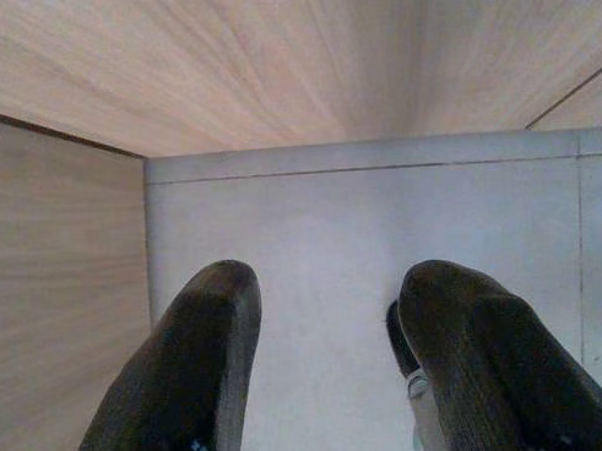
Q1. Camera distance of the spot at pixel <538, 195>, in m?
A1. 0.648 m

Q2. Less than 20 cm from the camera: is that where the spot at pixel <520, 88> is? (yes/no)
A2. no

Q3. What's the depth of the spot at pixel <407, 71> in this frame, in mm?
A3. 378 mm

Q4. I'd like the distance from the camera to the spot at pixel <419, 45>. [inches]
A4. 12.8 in

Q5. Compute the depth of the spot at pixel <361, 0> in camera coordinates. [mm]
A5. 257 mm

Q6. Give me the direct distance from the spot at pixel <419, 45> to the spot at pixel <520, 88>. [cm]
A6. 15.8 cm

